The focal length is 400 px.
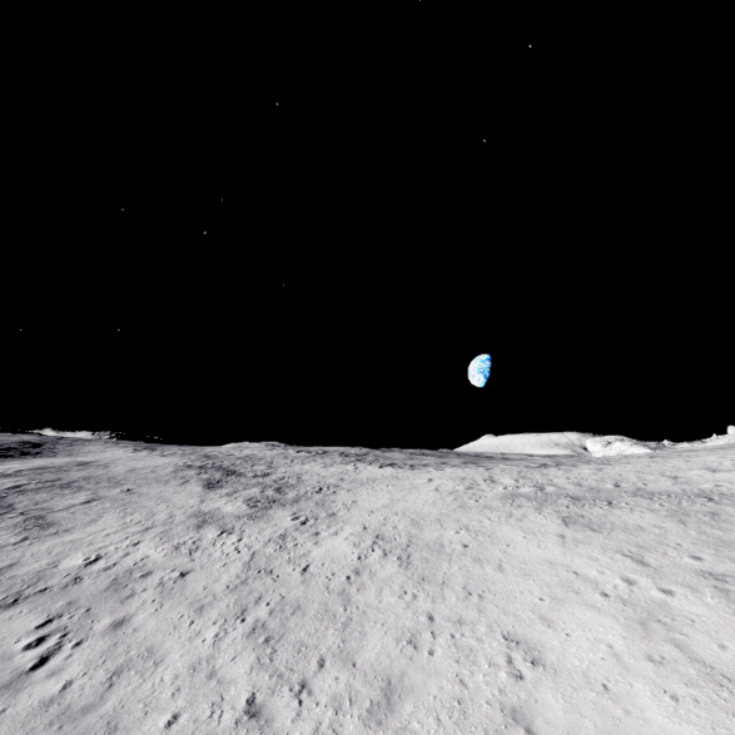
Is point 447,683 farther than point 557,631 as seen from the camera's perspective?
No

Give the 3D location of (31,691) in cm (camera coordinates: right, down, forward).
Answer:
(-775, 754, 953)

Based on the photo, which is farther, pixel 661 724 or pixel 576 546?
pixel 576 546

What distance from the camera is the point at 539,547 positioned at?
14024 millimetres

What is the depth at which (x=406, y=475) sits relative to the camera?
3525 centimetres

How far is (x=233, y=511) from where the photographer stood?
24.2 metres

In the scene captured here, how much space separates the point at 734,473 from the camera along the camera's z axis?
18.5 metres

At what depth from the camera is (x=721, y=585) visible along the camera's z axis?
388 inches

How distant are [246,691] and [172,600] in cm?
579

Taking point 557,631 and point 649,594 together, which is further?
point 649,594

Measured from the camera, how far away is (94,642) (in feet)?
36.9

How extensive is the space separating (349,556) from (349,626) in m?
4.74

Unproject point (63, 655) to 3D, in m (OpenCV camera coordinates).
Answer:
(-7.99, 7.62, 10.81)

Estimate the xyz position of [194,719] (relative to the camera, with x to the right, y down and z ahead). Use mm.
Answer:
(-3486, 7162, 8270)

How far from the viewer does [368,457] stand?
211 ft

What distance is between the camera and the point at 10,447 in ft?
242

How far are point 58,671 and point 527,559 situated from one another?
1343cm

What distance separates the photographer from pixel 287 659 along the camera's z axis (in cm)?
977

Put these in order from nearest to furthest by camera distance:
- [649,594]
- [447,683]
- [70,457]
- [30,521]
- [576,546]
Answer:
1. [447,683]
2. [649,594]
3. [576,546]
4. [30,521]
5. [70,457]

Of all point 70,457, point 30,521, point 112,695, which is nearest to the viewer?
point 112,695

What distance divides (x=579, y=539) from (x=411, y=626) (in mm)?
7469

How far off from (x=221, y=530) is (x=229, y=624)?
951 cm

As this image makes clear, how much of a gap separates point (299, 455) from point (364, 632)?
5800 centimetres
